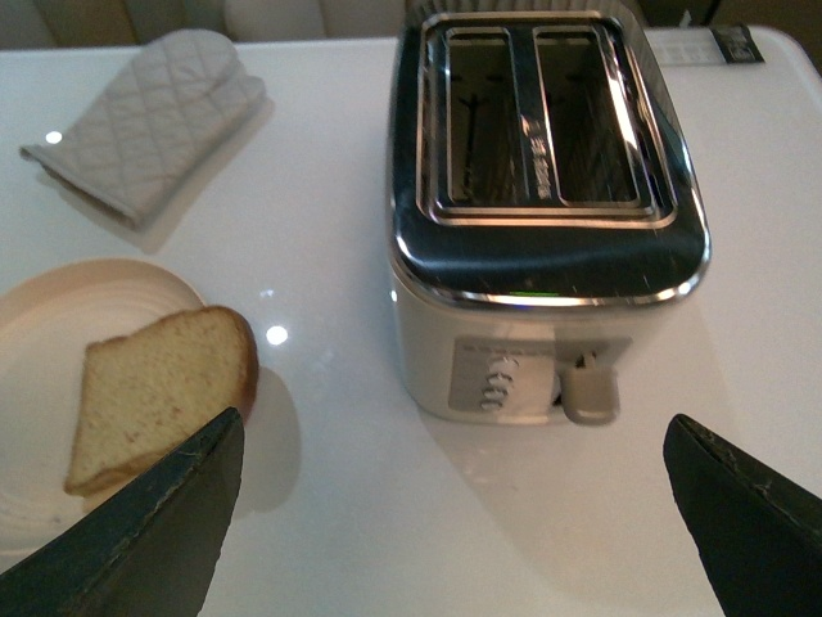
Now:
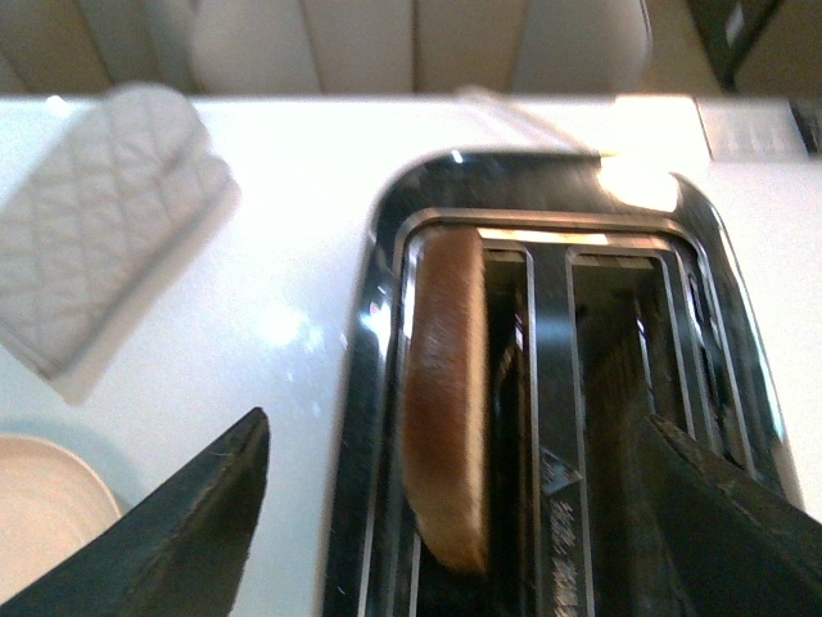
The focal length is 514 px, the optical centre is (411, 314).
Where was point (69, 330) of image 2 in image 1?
[150, 190]
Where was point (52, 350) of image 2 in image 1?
[137, 203]
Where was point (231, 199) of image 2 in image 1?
[268, 110]
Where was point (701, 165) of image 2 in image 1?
hidden
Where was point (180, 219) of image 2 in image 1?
[230, 117]
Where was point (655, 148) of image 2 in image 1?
hidden
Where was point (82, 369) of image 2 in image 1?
[157, 228]
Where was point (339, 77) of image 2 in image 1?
[344, 37]
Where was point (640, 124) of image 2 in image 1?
hidden
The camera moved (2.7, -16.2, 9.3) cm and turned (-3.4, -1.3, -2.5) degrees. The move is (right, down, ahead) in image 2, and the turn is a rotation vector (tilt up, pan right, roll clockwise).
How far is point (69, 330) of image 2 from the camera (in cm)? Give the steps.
Match in image 1: (150, 190)
Lens distortion: small
Corrected for the turn = (150, 190) rotated by (3.4, 1.3, 2.5) degrees = (167, 148)
Shift in y = 148 − 330 = -182 px
Pixels from centre = 148 − 314 = -166 px
Depth = (focal length × move down − pixels from centre × move ahead) / shift = (514 × (-16.2) − (-166) × 9.3) / (-182) = (-8326.8 − (-1543.8)) / (-182) = -6783 / (-182) = 37.3 cm
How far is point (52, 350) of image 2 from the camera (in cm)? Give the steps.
Match in image 1: (137, 203)
Lens distortion: small
Corrected for the turn = (137, 203) rotated by (3.4, 1.3, 2.5) degrees = (154, 160)
Shift in y = 160 − 350 = -190 px
Pixels from centre = 160 − 314 = -154 px
Depth = (focal length × move down − pixels from centre × move ahead) / shift = (514 × (-16.2) − (-154) × 9.3) / (-190) = (-8326.8 − (-1432.2)) / (-190) = -6894.6 / (-190) = 36.3 cm
